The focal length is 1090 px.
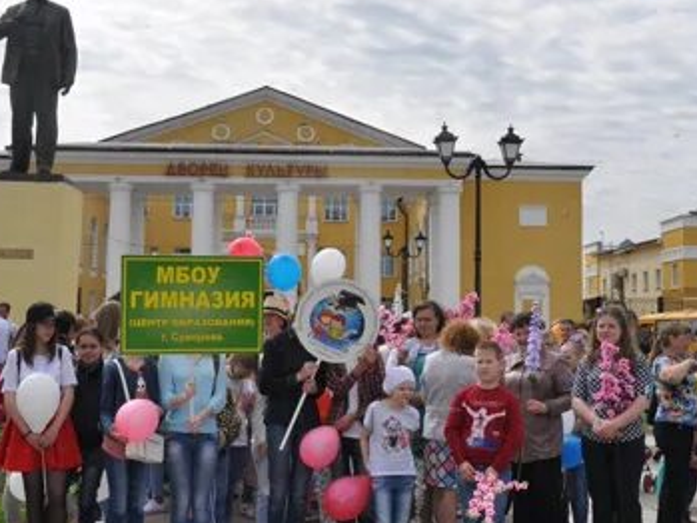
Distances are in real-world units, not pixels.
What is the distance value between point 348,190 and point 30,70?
1521 inches

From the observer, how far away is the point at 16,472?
760cm

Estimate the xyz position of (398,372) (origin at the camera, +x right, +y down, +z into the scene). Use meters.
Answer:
(0.35, 0.78, 7.70)

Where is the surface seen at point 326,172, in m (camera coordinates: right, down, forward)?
(-1.04, -4.27, 52.36)

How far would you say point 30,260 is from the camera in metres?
15.7

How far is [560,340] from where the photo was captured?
1128 cm

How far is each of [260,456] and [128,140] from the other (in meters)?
49.9

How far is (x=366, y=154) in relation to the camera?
172 feet

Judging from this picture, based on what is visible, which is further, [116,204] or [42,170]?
[116,204]

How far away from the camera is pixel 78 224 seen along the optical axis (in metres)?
17.1

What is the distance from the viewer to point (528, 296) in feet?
181

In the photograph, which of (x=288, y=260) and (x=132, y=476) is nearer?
(x=132, y=476)

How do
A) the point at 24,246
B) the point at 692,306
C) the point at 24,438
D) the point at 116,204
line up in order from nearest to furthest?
the point at 24,438 → the point at 24,246 → the point at 116,204 → the point at 692,306

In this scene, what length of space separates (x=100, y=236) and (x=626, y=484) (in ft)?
182

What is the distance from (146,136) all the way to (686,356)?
49805 mm

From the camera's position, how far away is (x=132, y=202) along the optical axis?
5450cm

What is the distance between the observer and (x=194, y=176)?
52.2 metres

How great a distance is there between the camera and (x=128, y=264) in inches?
318

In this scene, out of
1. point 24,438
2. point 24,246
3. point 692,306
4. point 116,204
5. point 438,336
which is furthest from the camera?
point 692,306

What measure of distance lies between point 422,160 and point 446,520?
147 ft

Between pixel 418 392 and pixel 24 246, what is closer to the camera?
pixel 418 392

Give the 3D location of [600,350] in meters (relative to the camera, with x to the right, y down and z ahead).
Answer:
(1.81, 0.64, 7.76)

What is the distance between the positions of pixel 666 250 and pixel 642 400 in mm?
63262
